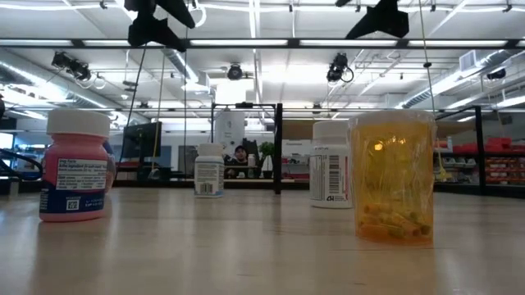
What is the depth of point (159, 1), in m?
0.379
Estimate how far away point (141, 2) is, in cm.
40.7
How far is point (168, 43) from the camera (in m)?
0.435
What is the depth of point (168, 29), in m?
0.451
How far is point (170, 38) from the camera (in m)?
0.441
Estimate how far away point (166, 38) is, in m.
0.438
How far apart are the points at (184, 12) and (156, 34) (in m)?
0.072
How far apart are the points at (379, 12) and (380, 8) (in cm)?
1.5
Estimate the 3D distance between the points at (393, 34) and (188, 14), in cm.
33.0
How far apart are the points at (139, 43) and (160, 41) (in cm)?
7.0
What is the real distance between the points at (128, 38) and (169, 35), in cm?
7.6
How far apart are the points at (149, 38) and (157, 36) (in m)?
0.016
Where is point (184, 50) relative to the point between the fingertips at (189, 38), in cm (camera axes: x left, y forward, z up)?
1.2, 1.9, -1.1
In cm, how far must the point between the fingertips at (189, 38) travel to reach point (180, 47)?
2.7
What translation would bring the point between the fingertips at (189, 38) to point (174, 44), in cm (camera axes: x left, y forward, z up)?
2.8, 1.3, -0.4
